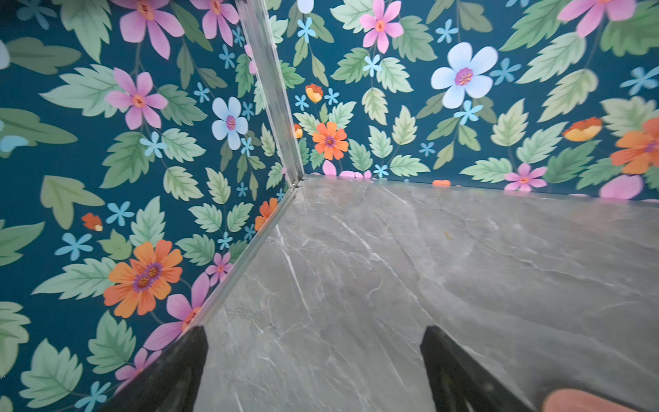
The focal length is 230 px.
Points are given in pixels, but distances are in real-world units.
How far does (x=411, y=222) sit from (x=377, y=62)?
27.1cm

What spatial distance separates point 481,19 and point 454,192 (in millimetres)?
251

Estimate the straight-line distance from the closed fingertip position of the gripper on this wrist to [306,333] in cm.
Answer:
23.2

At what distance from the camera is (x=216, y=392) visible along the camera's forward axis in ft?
0.89

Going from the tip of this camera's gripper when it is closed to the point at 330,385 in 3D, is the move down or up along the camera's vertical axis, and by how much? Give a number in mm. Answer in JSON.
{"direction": "down", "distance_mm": 133}

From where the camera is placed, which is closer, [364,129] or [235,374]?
[235,374]

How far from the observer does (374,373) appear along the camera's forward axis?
10.09 inches

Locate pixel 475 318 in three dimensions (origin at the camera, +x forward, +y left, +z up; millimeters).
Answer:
(277, -192, -125)

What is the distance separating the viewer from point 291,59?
18.19 inches

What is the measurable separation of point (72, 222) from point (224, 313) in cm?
20.8

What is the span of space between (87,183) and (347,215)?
37.3 centimetres

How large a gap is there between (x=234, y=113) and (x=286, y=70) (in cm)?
14.2

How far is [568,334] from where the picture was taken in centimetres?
24.9

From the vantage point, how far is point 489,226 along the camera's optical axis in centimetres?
36.9

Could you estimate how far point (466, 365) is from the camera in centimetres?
7.5

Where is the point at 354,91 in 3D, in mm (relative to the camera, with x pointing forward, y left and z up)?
(451, -75, 213)

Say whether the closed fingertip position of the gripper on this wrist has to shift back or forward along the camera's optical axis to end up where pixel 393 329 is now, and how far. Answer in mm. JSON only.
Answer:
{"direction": "forward", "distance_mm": 191}

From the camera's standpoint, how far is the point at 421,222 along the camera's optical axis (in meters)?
0.40

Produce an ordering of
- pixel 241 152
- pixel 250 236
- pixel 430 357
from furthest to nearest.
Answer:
pixel 250 236 → pixel 241 152 → pixel 430 357

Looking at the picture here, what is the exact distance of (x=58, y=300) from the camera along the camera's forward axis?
25.2cm

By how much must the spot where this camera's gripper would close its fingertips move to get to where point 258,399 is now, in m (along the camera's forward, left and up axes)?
(0.165, 0.064, -0.151)

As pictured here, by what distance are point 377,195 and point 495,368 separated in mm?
423

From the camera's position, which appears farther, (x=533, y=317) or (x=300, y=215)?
(x=300, y=215)

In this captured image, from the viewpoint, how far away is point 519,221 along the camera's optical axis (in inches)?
14.30

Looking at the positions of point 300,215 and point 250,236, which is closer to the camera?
point 300,215

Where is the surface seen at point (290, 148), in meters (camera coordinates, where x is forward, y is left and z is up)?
(0.576, 0.065, 0.138)

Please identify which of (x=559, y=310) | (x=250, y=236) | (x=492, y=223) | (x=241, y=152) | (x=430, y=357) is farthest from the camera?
(x=250, y=236)
